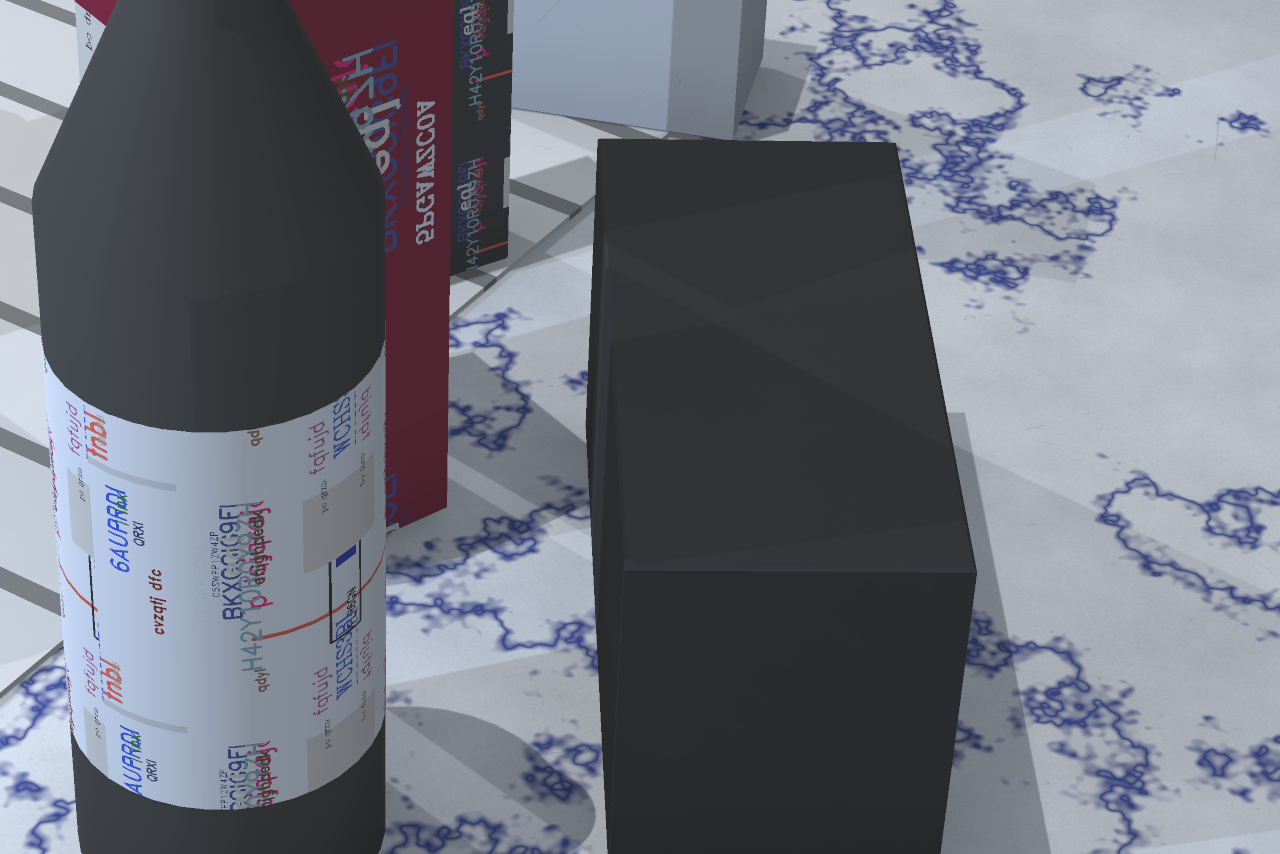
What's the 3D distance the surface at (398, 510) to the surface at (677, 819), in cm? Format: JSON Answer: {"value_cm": 15.0}
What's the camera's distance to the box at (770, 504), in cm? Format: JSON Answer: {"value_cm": 82.1}
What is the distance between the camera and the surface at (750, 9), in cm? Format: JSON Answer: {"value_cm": 111.8}
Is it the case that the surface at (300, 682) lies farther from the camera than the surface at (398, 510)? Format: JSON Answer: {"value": false}
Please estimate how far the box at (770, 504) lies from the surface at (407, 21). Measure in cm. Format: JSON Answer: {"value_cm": 15.4}
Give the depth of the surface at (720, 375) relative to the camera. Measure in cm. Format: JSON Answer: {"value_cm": 86.1}
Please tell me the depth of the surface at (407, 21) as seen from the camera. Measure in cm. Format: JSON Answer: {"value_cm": 86.5}
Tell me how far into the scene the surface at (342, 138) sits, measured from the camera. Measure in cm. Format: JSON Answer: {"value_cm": 74.2}
